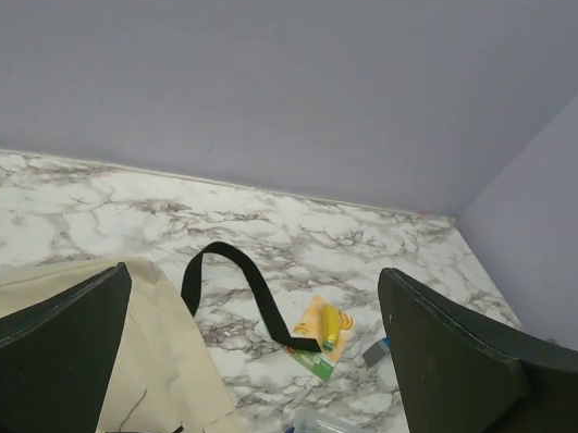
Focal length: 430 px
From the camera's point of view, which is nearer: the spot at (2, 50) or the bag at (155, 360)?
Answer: The bag at (155, 360).
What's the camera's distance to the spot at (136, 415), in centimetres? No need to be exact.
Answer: Approx. 38 centimetres.
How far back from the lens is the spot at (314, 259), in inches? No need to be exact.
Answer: Approx. 29 inches.
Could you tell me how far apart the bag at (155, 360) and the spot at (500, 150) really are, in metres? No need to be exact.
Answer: Approx. 0.84 metres.
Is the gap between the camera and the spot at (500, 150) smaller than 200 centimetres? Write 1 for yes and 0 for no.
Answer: 1
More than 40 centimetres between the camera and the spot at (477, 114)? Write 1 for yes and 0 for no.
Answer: 1
